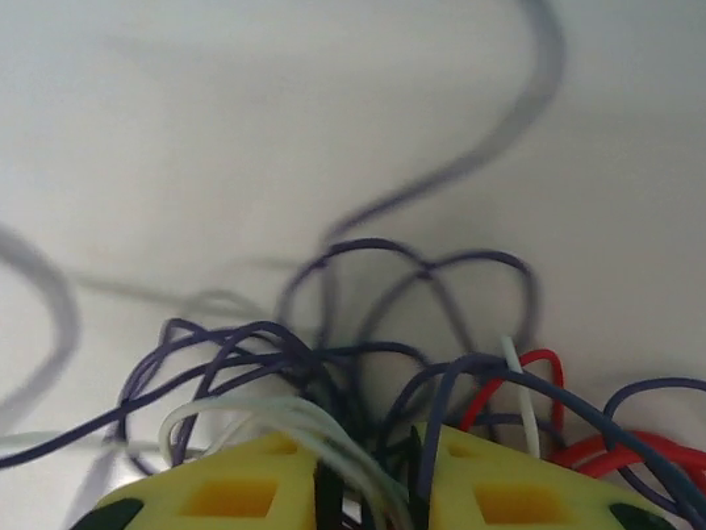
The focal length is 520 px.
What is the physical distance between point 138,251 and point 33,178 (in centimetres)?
2.9

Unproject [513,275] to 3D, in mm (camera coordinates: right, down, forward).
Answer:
(32, 2, 103)

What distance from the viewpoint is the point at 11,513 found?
0.120 m

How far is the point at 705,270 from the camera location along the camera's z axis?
0.098 m

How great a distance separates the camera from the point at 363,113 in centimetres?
10.6

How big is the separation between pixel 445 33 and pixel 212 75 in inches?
1.93

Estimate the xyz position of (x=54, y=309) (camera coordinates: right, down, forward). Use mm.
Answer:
(-67, 10, 117)

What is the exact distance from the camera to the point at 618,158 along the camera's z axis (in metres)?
0.100

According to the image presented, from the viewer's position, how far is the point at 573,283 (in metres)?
0.102

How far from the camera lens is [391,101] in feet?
0.344

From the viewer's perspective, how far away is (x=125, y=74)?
112 millimetres

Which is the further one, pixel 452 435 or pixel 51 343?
pixel 51 343

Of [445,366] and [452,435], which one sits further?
[445,366]

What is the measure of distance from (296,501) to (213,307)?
0.056 meters

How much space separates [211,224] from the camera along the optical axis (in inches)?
4.37

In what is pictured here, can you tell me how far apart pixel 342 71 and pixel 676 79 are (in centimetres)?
6.6

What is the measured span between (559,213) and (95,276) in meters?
0.100

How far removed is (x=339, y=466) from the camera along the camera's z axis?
0.260 ft

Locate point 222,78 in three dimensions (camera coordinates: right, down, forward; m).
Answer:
(-0.027, -0.039, 0.109)

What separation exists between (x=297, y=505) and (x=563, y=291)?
0.067 meters
